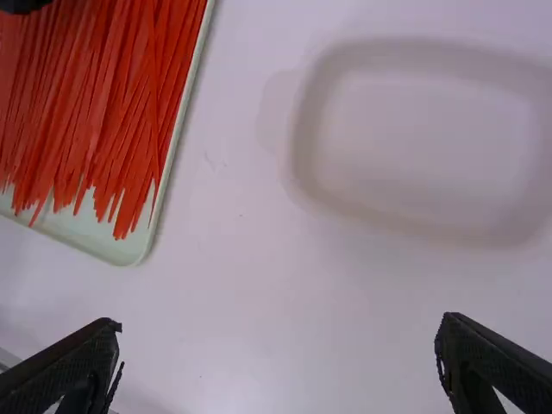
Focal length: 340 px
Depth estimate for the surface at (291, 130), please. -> About 29.2 cm
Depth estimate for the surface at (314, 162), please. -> About 28.7 cm
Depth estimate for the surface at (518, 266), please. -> About 25.0 cm
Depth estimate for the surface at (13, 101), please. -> About 36.1 cm
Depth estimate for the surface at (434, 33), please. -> About 26.0 cm
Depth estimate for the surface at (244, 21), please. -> About 29.9 cm
